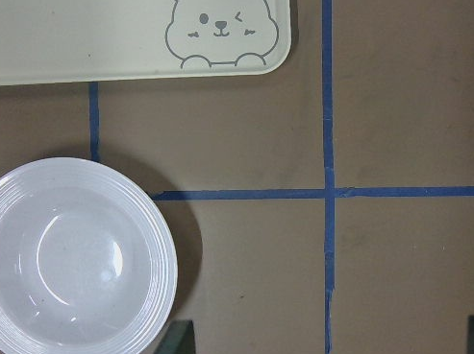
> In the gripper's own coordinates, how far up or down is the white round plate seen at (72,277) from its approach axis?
Down by 9.4 cm
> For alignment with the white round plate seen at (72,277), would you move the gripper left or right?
Left
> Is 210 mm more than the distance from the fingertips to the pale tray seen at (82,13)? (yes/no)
No
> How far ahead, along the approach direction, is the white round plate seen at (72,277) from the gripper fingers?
About 30.4 cm
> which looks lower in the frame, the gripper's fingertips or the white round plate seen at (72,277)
The gripper's fingertips
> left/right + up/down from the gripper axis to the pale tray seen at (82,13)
Left by 23.1 cm, up by 18.1 cm
